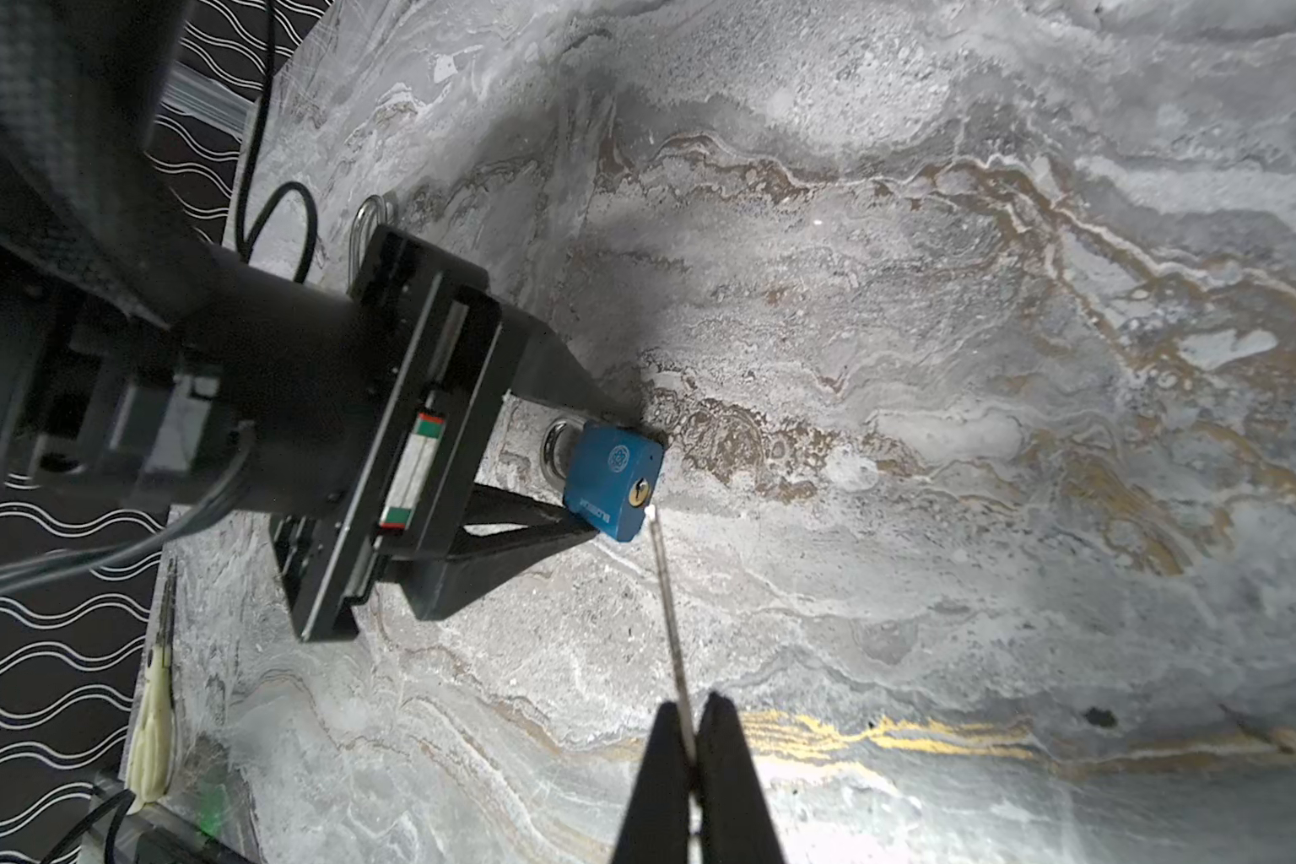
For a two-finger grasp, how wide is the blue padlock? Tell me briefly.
Somewhere near 3.5 cm.
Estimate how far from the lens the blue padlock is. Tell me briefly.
Depth: 21.3 cm.
